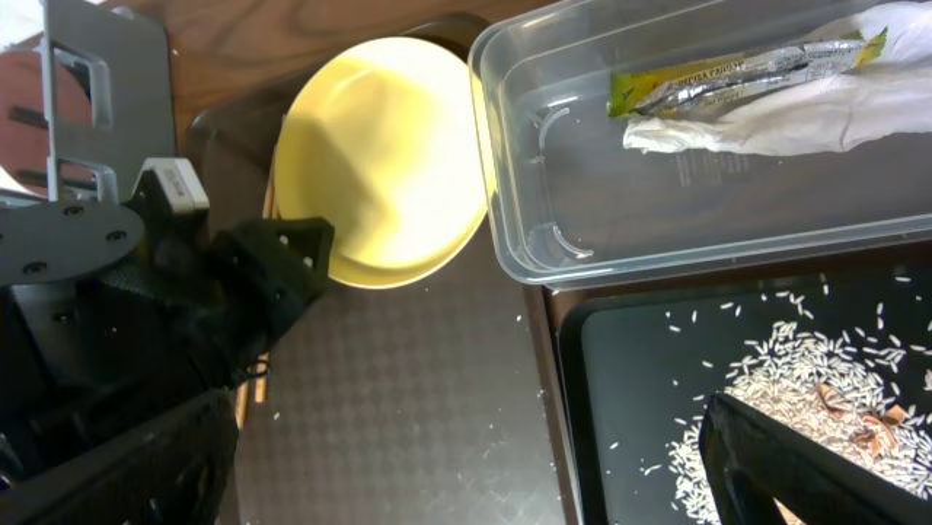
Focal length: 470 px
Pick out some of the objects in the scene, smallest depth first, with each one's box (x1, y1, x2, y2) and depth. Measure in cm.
black tray: [556, 267, 932, 525], 30.0 cm
clear plastic container: [470, 0, 932, 289], 31.5 cm
dark brown tray: [186, 15, 574, 525], 34.5 cm
yellow bowl: [274, 38, 486, 289], 36.7 cm

